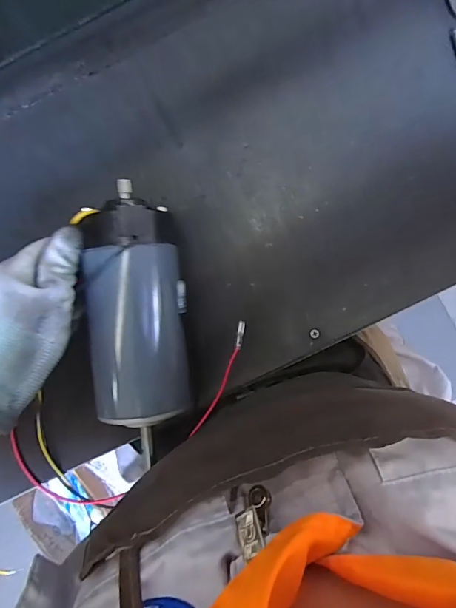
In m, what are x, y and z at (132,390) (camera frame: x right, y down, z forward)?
(-0.073, 0.067, 0.319)

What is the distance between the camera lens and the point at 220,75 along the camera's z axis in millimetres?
356

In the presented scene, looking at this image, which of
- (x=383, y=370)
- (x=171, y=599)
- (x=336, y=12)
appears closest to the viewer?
(x=171, y=599)

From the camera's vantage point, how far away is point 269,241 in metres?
0.363

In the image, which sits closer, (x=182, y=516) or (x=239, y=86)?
(x=182, y=516)

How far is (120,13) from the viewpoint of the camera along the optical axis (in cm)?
35.7

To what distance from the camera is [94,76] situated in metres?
0.358

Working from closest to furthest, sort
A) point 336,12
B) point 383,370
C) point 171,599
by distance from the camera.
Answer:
point 171,599, point 336,12, point 383,370

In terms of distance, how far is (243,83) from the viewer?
14.05 inches

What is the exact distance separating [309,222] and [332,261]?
1.55 inches

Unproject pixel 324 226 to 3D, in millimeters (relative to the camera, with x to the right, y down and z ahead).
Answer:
(84, -67, 363)

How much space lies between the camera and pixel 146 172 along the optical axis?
1.181ft

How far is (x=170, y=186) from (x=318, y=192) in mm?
128

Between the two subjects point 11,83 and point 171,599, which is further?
point 11,83

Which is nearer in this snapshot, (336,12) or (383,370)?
(336,12)

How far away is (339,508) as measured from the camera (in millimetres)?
207

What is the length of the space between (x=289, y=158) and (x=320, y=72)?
0.077 metres

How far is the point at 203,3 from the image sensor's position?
350 mm

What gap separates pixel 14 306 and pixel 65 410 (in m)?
0.157

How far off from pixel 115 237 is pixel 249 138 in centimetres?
15.1

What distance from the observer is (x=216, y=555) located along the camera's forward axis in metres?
0.181

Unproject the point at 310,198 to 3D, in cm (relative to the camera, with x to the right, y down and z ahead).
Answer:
(7.2, -9.2, 36.1)

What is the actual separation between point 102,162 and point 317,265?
0.212m
